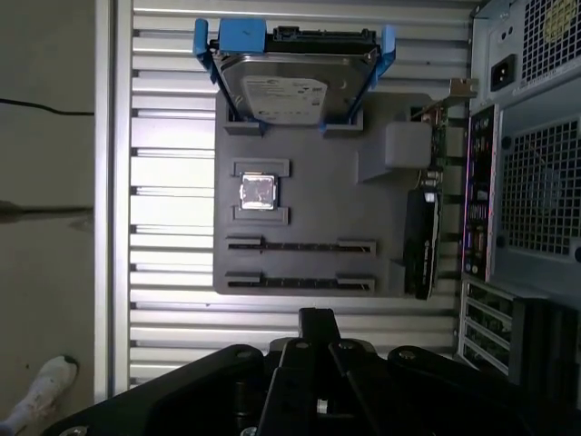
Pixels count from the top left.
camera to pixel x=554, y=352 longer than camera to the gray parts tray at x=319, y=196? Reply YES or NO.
NO
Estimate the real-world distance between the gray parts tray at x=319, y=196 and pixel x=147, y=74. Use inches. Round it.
8
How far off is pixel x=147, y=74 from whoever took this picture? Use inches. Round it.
14
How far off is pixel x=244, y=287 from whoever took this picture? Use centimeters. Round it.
35
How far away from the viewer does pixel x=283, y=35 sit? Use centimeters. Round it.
21
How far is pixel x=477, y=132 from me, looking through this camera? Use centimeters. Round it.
34
